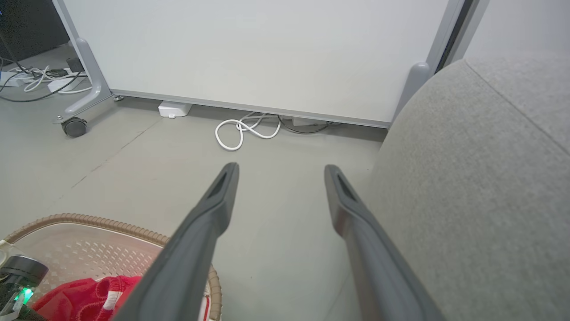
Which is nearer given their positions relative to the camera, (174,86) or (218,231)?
(218,231)

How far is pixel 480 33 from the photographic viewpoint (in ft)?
1.35

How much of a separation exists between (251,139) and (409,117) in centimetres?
47.5

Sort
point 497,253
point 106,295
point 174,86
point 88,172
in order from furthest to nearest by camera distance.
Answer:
point 174,86 > point 88,172 > point 106,295 > point 497,253

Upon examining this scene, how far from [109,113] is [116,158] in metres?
0.29

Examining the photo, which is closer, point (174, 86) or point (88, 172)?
point (88, 172)

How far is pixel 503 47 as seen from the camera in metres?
0.42

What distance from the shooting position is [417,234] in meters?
0.16

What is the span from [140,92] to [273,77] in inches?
18.52

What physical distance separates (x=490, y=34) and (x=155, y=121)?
905mm

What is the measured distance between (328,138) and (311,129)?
0.06m

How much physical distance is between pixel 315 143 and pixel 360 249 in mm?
584

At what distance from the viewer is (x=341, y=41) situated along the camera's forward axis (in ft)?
1.60

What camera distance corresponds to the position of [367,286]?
0.06m

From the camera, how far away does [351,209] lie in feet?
0.25

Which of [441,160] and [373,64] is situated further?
[373,64]

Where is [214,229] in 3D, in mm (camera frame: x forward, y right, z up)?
(78, -24, -25)

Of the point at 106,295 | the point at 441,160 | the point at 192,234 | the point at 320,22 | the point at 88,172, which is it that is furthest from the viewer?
the point at 88,172

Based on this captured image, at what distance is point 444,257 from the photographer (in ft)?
0.42

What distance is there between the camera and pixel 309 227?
440 mm

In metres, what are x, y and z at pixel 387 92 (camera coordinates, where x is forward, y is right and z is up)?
(0.537, 0.261, 0.168)

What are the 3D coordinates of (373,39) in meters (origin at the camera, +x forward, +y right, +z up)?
(0.469, 0.199, 0.265)

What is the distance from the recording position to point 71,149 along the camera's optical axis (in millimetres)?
616
